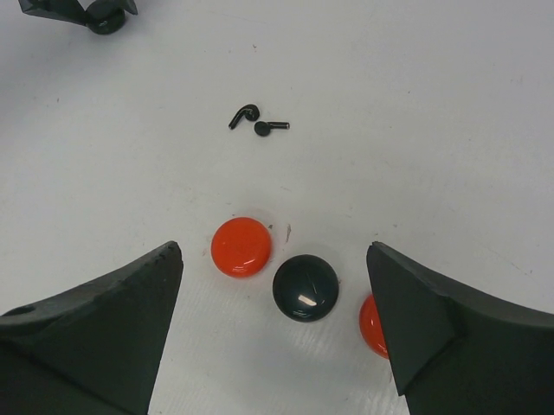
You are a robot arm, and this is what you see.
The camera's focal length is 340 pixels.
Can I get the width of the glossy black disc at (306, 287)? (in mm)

48mm, roughly.

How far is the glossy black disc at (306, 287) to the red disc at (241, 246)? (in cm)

I'd say 5.9cm.

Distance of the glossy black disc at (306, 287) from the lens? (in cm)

Its depth is about 24.2cm.

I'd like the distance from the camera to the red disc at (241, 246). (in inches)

10.3in or so.

